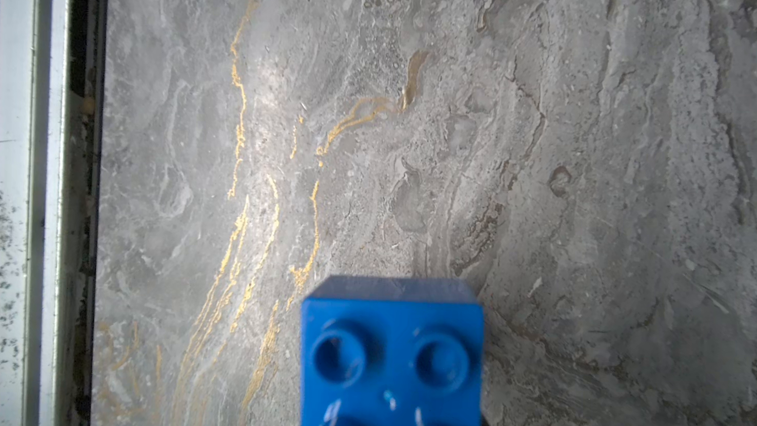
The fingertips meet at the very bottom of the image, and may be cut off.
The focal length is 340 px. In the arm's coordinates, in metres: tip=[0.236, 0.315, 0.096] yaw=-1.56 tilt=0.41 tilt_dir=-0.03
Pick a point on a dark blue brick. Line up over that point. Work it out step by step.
Dark blue brick: at (394, 384)
Going straight down, the gripper lands at: (398, 414)
Gap right in the picture ≈ -0.002 m
Gap up in the picture ≈ 0.025 m
Picture right, in the arm's axes = (cos(yaw), sin(yaw)) = (cos(-1.56), sin(-1.56)) = (0.011, -1.000)
Picture up, in the arm's axes = (-sin(yaw), cos(yaw)) = (1.000, 0.011)
Move = gap right × picture right + gap up × picture up = -0.002 × (0.011, -1.000) + 0.025 × (1.000, 0.011) = (0.025, 0.002) m
Target = tip + move = (0.236, 0.315) + (0.025, 0.002) = (0.261, 0.317) m
Distance to move = √(0.025² + 0.002²) = 0.025 m
Lined up before moving (within 0.02 m)? 0.025 ≥ 0.02, so no
